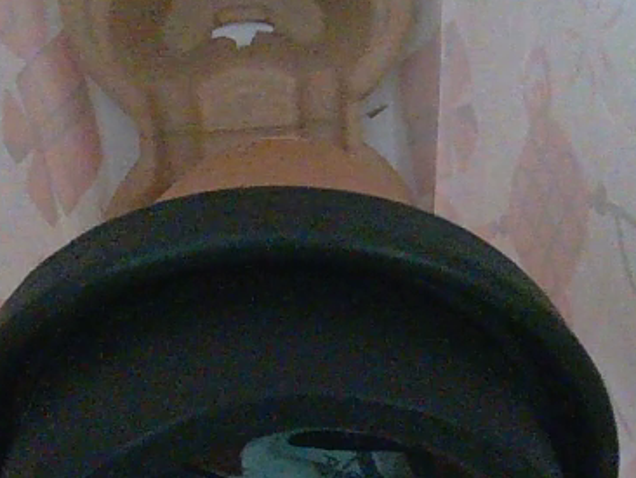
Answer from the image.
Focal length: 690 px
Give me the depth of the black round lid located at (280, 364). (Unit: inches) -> 2.5
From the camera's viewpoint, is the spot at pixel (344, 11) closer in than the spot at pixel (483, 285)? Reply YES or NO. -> NO
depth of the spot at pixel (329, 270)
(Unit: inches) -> 2.8
